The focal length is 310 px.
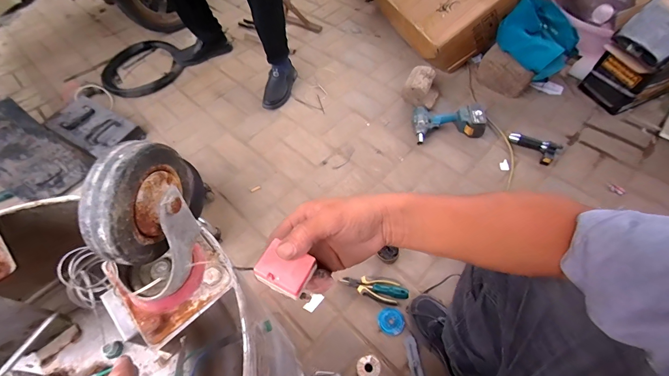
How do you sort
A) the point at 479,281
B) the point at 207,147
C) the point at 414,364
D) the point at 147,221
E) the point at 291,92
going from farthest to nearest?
the point at 291,92, the point at 207,147, the point at 414,364, the point at 479,281, the point at 147,221

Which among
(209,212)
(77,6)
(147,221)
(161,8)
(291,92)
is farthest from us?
(77,6)

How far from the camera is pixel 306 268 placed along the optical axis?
0.866 ft

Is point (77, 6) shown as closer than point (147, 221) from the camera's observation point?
No

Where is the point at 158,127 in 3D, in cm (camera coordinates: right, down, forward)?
(-69.2, -24.0, 123.9)

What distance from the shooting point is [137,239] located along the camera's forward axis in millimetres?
238

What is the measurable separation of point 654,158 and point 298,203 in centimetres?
115.1

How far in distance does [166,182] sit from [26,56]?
6.610 ft

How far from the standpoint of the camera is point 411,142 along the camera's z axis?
43.64 inches

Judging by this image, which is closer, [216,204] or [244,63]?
[216,204]

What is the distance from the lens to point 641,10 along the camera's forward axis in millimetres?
909

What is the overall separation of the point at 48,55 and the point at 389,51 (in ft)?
5.52

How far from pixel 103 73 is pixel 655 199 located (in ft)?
7.01

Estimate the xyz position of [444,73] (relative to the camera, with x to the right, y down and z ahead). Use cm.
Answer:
(45.1, -46.7, 128.6)

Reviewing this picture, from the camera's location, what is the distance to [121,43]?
153.9 cm

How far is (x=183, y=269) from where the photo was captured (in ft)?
0.90

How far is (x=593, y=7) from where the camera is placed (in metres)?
1.23

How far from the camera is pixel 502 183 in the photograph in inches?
38.03

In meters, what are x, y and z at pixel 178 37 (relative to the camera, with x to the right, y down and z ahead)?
(-0.776, -0.749, 1.565)

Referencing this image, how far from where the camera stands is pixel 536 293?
40.7 cm

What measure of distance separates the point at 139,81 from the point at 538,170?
1626 mm

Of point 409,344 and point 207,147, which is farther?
point 207,147

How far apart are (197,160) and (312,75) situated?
23.16 inches
